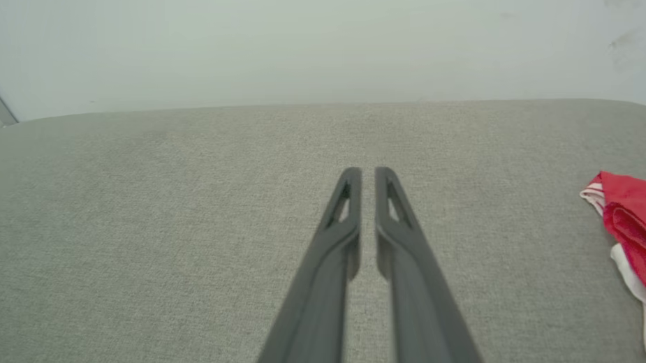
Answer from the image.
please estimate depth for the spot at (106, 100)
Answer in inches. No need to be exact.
33
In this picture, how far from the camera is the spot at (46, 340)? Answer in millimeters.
264
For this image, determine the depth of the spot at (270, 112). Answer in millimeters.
502
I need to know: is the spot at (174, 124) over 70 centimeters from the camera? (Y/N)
N
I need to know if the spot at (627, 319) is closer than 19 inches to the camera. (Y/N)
Y
